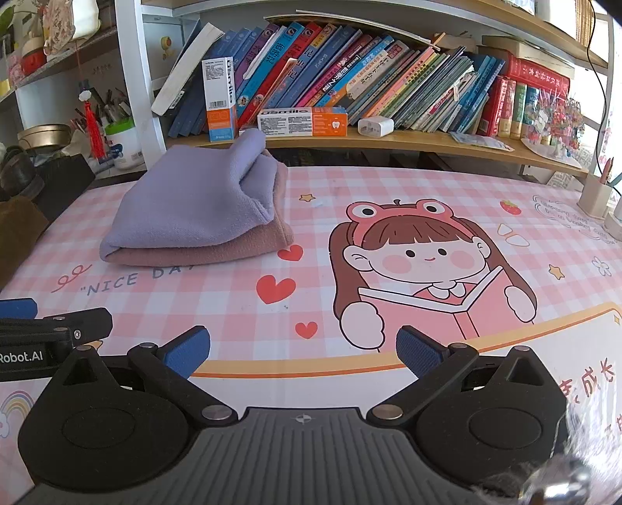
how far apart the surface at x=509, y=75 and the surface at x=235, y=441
68.0 cm.
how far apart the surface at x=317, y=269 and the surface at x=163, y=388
20.7 cm.
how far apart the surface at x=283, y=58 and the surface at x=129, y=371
49.5 cm.
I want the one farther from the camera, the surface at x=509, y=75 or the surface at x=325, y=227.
The surface at x=509, y=75.
